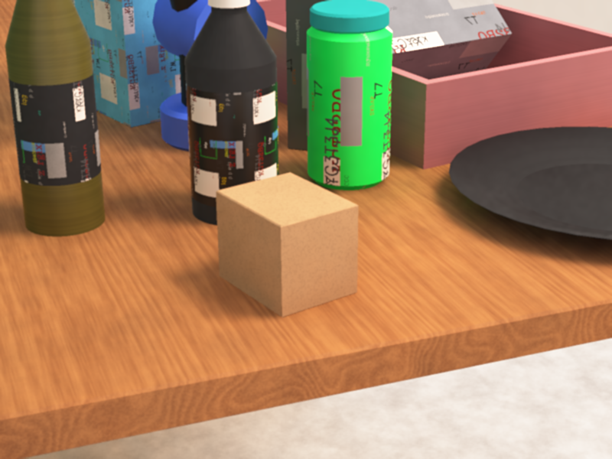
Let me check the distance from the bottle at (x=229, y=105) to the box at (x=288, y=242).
Measured point to point, the bottle at (x=229, y=105) and the box at (x=288, y=242) are 15.9 cm apart.

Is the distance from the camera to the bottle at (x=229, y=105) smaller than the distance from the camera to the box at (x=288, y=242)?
no

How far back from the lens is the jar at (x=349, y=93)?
The jar at (x=349, y=93) appears at a camera distance of 87.4 cm.

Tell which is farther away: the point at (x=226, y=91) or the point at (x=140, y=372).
Out of the point at (x=226, y=91) and the point at (x=140, y=372), the one further from the camera is the point at (x=226, y=91).

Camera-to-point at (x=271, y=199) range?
Relative to the camera, the point at (x=271, y=199) sits at a depth of 72.3 cm.

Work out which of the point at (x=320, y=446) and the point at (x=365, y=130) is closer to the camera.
In the comparison between the point at (x=320, y=446) and the point at (x=365, y=130), the closer to the camera is the point at (x=365, y=130).

